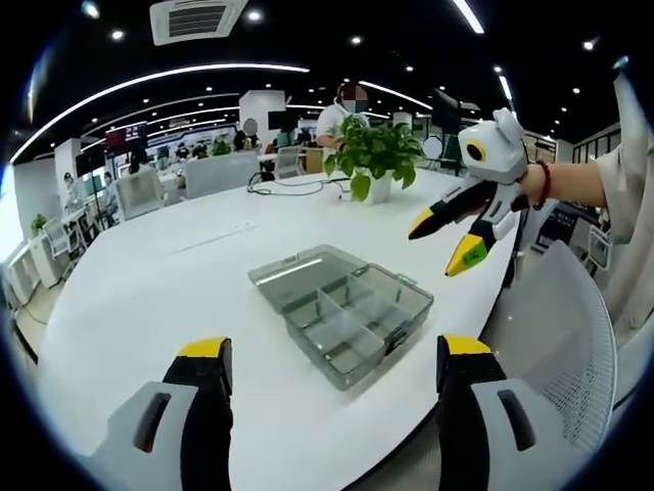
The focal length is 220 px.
Of point (304, 390) and point (220, 284), which sits deeper in the scene?
point (220, 284)
distance from point (289, 121) to point (455, 144)?
2985 mm or so.
is point (314, 399) nearer to camera compared to point (289, 121)
(Y/N)
Y
Is it point (280, 175) or point (361, 301) that's closer to the camera?
point (361, 301)
How far does the camera sit from point (455, 144)?
1673 mm or so.
